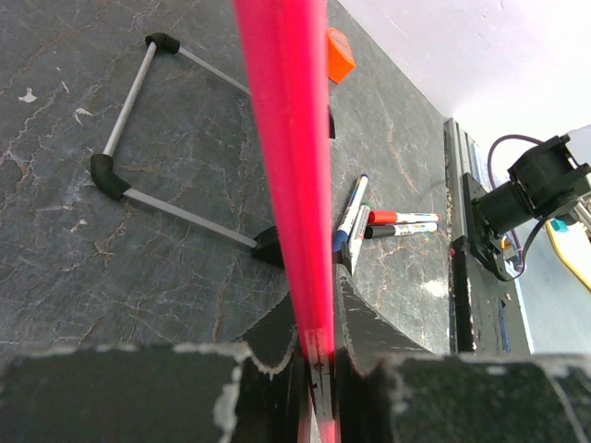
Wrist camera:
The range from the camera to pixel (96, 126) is 23.5 centimetres.
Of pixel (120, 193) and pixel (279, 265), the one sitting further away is pixel (279, 265).
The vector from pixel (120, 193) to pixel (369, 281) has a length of 19.8 centimetres.
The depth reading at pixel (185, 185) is 25.4 centimetres.
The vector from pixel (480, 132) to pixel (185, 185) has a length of 73.1 centimetres.
